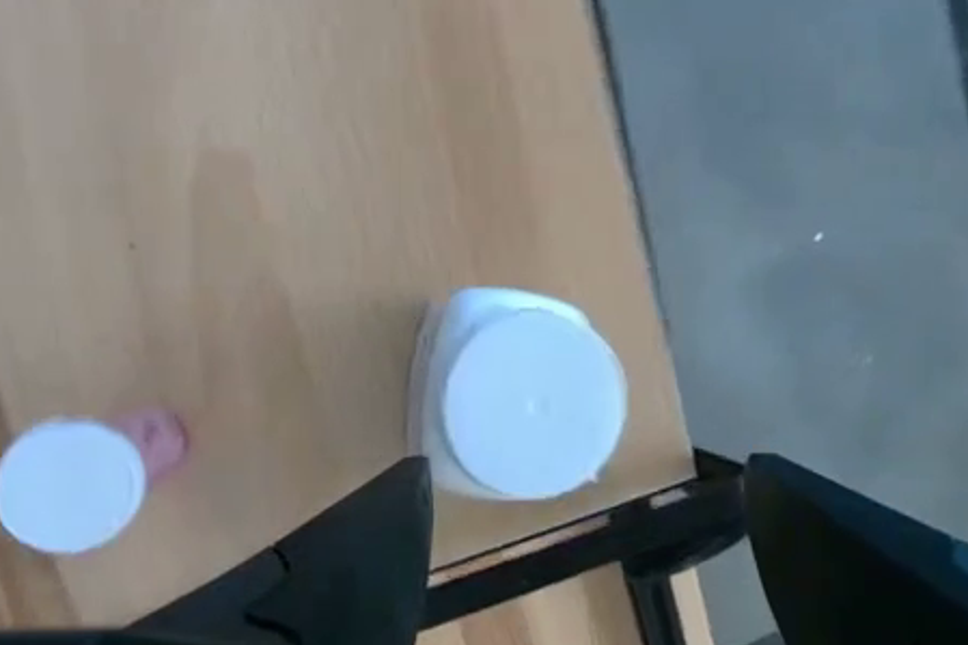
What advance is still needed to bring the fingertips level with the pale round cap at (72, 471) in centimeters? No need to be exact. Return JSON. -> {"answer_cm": 3}
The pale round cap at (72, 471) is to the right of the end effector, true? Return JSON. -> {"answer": false}
